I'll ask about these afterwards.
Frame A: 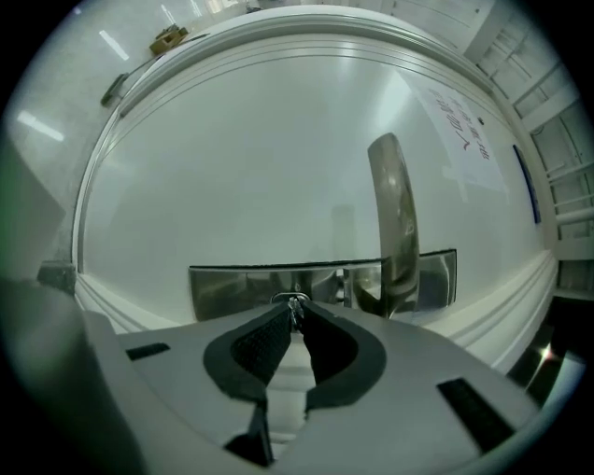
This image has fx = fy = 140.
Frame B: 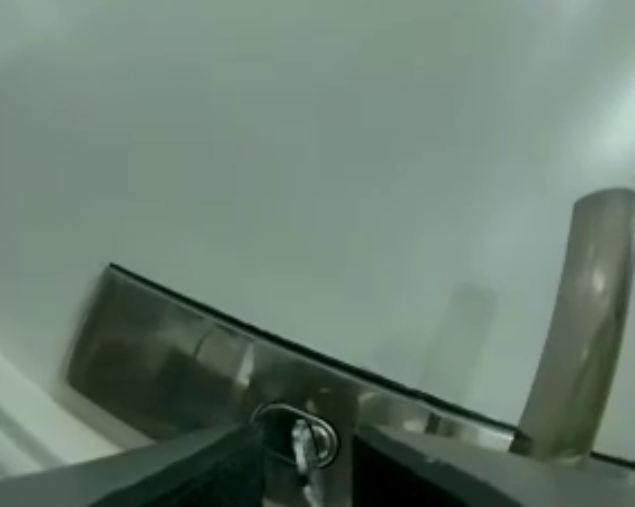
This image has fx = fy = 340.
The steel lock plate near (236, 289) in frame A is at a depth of one hundred thirty-four millimetres.
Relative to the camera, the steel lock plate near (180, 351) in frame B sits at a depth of one hundred forty-eight millimetres.
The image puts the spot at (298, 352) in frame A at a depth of one hundred fifteen millimetres.
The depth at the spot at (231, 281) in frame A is one hundred thirty-six millimetres.
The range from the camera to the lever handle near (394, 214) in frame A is seventy-eight millimetres.
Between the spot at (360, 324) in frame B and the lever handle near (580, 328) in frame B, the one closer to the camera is the lever handle near (580, 328) in frame B.
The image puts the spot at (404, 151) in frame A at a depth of one hundred thirty-nine millimetres.
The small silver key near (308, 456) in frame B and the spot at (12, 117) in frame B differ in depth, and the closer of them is the small silver key near (308, 456) in frame B.
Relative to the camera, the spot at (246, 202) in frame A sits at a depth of one hundred forty-seven millimetres.
